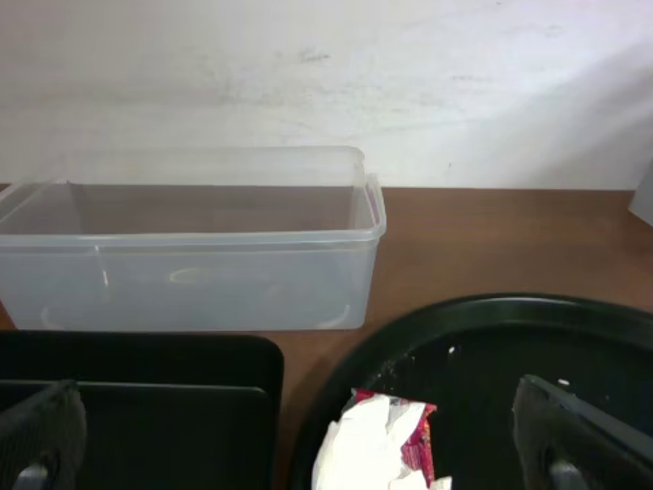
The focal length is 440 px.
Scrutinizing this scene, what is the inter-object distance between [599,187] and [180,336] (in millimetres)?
594

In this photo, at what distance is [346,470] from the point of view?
0.216 metres

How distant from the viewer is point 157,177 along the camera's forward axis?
46.6 cm

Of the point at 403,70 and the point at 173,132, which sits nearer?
the point at 403,70

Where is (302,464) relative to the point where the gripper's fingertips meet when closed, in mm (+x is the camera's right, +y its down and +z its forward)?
(-7, 89, 150)

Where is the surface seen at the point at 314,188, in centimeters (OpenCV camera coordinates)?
(-1.3, -5.9, 46.5)

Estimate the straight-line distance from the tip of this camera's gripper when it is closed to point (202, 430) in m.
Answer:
0.211

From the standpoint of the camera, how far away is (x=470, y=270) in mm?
447

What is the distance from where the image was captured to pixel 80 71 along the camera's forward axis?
0.540m

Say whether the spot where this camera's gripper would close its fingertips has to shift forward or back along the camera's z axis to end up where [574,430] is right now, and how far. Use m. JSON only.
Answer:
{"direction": "back", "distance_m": 0.018}

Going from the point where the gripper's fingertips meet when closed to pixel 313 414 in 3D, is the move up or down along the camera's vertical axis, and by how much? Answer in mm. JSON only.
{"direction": "down", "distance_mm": 70}

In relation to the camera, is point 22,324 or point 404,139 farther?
point 404,139

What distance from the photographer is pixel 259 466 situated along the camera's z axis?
0.255 meters

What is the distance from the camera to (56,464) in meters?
0.081

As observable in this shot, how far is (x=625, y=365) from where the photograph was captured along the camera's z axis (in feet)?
1.091

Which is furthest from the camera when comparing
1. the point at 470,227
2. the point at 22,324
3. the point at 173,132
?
the point at 173,132

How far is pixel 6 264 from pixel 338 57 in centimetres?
41.3

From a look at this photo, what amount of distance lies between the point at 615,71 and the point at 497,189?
18.8 cm

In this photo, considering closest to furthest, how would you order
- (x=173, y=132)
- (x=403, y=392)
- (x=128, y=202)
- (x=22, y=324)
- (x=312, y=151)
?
(x=403, y=392) → (x=22, y=324) → (x=312, y=151) → (x=128, y=202) → (x=173, y=132)

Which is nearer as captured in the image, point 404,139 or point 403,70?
point 403,70

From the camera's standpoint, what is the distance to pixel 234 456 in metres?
0.260

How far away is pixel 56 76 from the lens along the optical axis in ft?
1.782

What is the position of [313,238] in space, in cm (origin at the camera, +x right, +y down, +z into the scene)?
(-0.9, -0.4, 30.0)

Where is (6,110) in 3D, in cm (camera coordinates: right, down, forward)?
(-43.2, -18.1, 56.7)

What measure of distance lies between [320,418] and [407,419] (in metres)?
0.058

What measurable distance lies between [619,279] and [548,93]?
0.819ft

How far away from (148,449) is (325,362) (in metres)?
0.134
